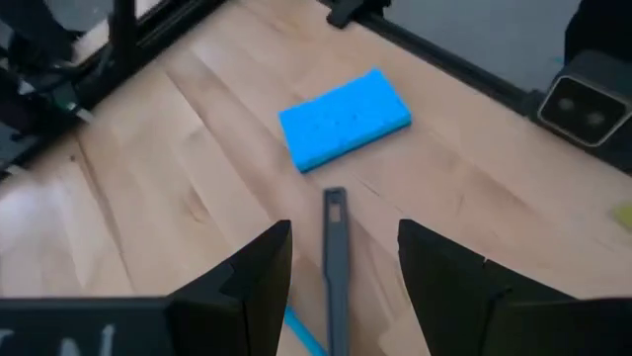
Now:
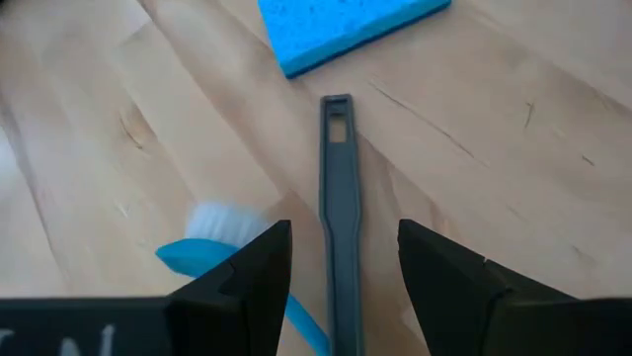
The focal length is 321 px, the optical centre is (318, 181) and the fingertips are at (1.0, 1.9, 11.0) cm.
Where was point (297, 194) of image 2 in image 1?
[307, 257]
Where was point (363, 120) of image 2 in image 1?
[353, 206]
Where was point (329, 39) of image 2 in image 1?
[330, 146]
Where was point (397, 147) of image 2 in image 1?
[375, 226]
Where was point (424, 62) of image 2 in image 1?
[394, 165]
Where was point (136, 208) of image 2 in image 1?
[195, 265]
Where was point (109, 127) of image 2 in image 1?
[174, 204]
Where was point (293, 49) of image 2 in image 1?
[305, 152]
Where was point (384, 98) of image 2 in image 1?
[367, 190]
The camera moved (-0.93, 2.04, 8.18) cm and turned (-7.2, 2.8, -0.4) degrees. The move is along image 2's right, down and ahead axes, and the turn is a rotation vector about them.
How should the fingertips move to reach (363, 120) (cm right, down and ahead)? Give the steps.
In image 1: (353, 206)
Lens distortion: small
Without the rotation = (353, 206) rotated by (7.2, -2.8, 0.4) degrees = (337, 166)
Shift in y = 166 - 120 = 46 px
Pixels from centre = 166 - 181 = -15 px
Depth = (focal length * move down - pixels from centre * move ahead) / shift = (321 * 2.04 - (-15) * 8.18) / 46 = (654.84 - (-122.7)) / 46 = 777.54 / 46 = 16.9 cm
Right of the camera = (x - centre x) * depth / focal length = (363 - 318) * 16.9 / 321 = 2.4 cm
Down from the camera = (y - centre y) * depth / focal length = (120 - 181) * 16.9 / 321 = -3.2 cm
From the fingertips = (right, down, depth) - fingertips = (2.4, -3.2, 16.9) - (1.0, 1.9, 11.0) = (1.4, -5.1, 5.9) cm
If I closed now, would that point be between the fingertips? no
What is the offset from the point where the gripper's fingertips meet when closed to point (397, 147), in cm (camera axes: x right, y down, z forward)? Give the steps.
In image 1: (375, 226)
Lens distortion: small
Without the rotation = (375, 226) rotated by (7.2, -2.8, 0.4) degrees = (358, 186)
Shift in x = 358 - 397 = -39 px
Pixels from centre = 358 - 318 = 40 px
Depth = (focal length * move right - pixels from centre * move ahead) / shift = (321 * (-0.93) - 40 * 8.18) / (-39) = (-298.53 - 327.2) / (-39) = -625.73 / (-39) = 16.0 cm
Right of the camera = (x - centre x) * depth / focal length = (397 - 318) * 16.0 / 321 = 3.9 cm
Down from the camera = (y - centre y) * depth / focal length = (147 - 181) * 16.0 / 321 = -1.7 cm
From the fingertips = (right, down, depth) - fingertips = (3.9, -1.7, 16.0) - (1.0, 1.9, 11.0) = (2.9, -3.6, 5.0) cm
If I closed now, would that point be between the fingertips? no
